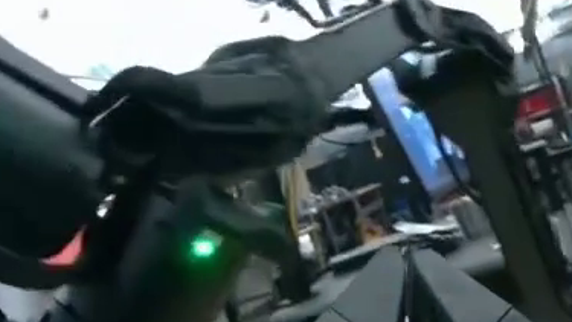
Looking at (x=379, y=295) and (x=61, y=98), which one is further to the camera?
(x=61, y=98)

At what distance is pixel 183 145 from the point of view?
0.190 metres

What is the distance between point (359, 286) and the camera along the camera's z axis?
3.22 inches

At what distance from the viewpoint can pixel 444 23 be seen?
0.337 m

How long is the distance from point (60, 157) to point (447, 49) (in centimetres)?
30.9

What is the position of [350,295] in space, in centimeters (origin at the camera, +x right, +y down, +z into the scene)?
(1.0, 2.2, 7.8)

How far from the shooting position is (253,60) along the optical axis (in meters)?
0.208

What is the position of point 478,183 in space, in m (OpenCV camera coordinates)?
(0.159, 0.019, 0.392)

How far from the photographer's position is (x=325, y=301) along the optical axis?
916mm

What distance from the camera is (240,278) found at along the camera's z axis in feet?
0.627

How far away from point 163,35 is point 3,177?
10.986 feet

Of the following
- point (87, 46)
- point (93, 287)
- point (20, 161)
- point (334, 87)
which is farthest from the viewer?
point (87, 46)

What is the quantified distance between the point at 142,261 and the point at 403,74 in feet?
0.955

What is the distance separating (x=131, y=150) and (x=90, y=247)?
0.038 meters

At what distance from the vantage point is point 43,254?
0.522 ft

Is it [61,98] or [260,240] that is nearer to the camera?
[61,98]

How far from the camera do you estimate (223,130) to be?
188 millimetres

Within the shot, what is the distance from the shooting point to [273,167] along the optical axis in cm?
21.0

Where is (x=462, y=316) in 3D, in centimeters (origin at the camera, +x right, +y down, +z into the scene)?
(2.6, 2.3, 6.8)

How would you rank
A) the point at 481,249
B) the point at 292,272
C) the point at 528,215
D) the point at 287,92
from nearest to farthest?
the point at 287,92 → the point at 528,215 → the point at 481,249 → the point at 292,272

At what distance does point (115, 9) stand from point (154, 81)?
3366 mm

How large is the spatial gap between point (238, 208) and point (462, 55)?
0.262 m

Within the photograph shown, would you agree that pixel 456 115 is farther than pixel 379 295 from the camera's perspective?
Yes
